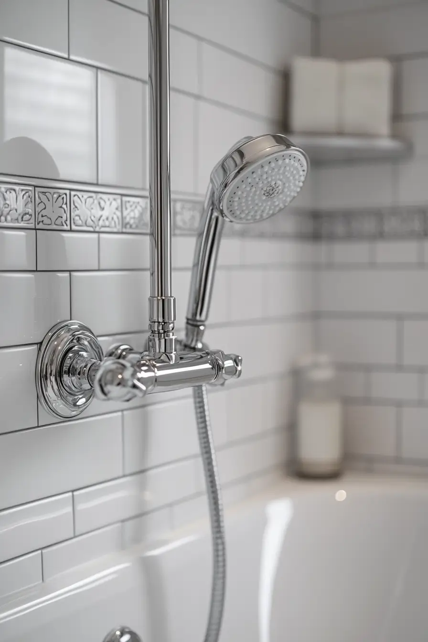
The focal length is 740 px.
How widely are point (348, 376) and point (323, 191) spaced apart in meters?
0.40

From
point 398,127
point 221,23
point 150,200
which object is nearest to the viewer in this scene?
point 150,200

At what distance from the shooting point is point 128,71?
1.05 metres

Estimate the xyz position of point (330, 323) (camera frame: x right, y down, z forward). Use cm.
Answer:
(26, 0, 161)

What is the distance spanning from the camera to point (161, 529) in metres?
1.15

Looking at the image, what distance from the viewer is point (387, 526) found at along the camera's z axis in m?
1.37

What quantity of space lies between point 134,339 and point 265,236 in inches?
17.6

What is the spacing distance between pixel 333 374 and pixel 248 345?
0.75ft

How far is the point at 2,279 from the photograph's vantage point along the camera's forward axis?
865 mm

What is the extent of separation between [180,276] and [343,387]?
1.90ft

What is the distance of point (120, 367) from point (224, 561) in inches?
16.0

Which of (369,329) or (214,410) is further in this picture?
(369,329)

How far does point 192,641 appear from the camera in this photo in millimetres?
1099

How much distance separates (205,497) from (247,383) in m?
0.24

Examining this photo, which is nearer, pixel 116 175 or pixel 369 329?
pixel 116 175

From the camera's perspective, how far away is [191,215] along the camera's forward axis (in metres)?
1.20

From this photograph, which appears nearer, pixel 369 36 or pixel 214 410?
pixel 214 410

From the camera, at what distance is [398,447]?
60.8 inches

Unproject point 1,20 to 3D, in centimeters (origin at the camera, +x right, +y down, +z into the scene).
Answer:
(-24, -35, 85)

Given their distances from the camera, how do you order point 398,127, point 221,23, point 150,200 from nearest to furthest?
point 150,200 < point 221,23 < point 398,127

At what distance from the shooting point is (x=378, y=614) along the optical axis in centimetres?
130

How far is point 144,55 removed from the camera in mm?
1073

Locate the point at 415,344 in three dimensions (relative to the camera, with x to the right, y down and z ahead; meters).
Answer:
(0.42, 0.05, 1.52)
